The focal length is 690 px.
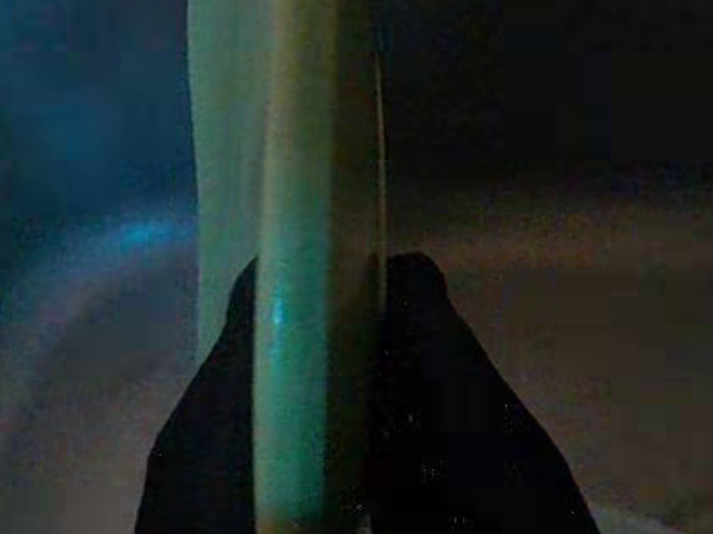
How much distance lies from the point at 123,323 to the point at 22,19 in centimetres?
14.9

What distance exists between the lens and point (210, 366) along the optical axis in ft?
0.23

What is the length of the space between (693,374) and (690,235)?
0.189 ft

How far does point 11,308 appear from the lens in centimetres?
31.4

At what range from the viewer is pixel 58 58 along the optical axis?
266 mm

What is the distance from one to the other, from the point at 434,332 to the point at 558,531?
0.072ft

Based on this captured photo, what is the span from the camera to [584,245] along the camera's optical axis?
11.76 inches

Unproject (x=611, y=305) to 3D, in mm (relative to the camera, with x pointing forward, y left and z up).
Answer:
(286, -101, -15)

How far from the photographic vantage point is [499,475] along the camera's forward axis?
0.06 metres

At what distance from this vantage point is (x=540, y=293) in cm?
29.5

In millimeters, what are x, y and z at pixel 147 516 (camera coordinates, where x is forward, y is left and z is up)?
(61, 19, -22)

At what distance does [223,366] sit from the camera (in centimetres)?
7.1

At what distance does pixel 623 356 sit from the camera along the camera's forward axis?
276 mm

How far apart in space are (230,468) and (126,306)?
29.1 centimetres

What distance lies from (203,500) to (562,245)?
10.33 inches

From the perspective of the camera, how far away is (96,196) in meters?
0.32

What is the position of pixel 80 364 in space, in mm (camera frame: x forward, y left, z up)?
(321, 135, -48)
